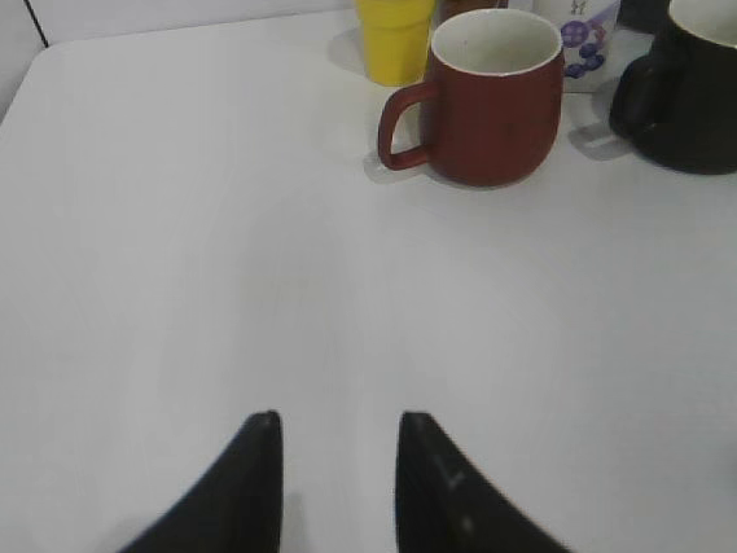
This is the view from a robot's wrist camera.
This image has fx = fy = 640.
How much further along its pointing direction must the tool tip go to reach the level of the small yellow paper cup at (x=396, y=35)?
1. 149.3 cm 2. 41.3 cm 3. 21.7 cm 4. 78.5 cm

2.

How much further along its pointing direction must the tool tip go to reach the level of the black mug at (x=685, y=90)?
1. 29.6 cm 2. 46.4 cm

1.

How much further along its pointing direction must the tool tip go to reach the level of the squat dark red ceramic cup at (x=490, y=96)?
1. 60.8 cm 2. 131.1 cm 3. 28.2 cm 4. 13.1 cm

3.

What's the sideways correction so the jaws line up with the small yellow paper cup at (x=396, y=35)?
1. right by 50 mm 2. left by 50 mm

1.

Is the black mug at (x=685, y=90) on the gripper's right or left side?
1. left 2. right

2.

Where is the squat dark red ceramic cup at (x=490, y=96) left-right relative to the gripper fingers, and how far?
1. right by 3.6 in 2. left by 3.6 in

1.

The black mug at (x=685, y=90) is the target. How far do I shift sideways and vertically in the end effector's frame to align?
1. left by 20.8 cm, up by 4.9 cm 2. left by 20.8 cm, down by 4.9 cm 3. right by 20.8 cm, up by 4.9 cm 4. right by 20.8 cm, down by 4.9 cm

3.

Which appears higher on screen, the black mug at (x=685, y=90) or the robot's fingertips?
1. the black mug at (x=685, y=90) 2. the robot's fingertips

1.

